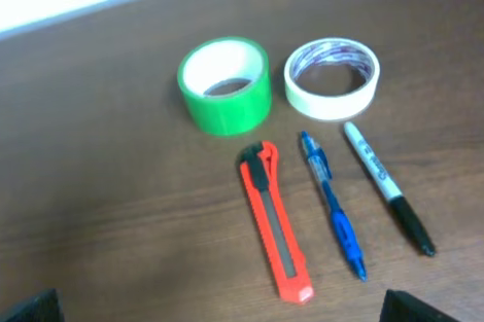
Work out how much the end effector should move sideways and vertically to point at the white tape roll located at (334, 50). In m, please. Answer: 0.115 right, 0.053 up
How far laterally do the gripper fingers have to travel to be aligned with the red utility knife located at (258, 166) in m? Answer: 0.030 right
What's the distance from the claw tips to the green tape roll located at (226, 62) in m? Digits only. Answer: 0.313
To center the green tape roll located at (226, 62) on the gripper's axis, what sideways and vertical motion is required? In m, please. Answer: 0.001 left, 0.042 up
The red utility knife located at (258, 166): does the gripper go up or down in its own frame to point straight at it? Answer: down
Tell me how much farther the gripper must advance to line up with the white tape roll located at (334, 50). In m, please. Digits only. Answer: 0.312
